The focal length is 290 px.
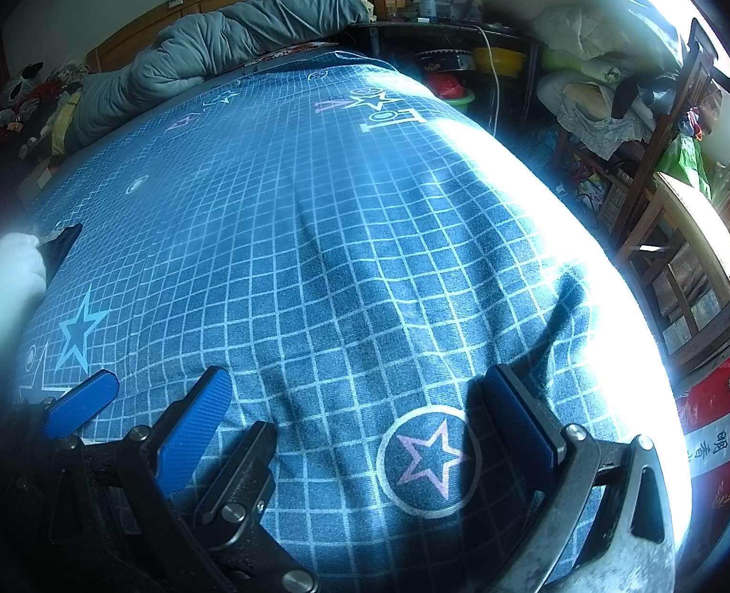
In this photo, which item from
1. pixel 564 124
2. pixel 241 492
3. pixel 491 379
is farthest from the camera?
pixel 564 124

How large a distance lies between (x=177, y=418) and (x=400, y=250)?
119 millimetres

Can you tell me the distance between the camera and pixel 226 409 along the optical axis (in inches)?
4.00

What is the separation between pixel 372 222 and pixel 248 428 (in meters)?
0.118

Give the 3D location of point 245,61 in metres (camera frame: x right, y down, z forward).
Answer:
(-0.449, -0.908, 0.811)

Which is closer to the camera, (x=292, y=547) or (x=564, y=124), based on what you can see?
(x=292, y=547)

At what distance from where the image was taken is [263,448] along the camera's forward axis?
8.9 cm

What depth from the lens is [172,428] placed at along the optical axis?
6.8cm

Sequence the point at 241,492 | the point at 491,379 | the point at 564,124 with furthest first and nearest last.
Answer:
the point at 564,124
the point at 491,379
the point at 241,492

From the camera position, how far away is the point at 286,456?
96 mm

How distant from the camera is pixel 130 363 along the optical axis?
0.122 metres

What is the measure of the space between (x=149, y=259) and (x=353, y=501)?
0.200m

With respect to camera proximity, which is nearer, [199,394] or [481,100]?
[199,394]

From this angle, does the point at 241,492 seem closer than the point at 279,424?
Yes

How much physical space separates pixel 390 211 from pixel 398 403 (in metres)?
0.105

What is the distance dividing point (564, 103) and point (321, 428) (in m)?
1.204

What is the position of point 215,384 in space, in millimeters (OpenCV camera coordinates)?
(-55, 33, 96)

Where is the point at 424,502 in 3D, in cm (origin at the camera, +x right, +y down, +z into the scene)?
(2.0, 6.8, 8.0)

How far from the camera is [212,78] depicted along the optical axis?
2.624ft

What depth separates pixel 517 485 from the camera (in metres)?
0.075

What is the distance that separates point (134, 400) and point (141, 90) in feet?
3.869

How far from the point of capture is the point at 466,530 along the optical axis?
0.070 metres

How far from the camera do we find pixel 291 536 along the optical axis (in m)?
0.076
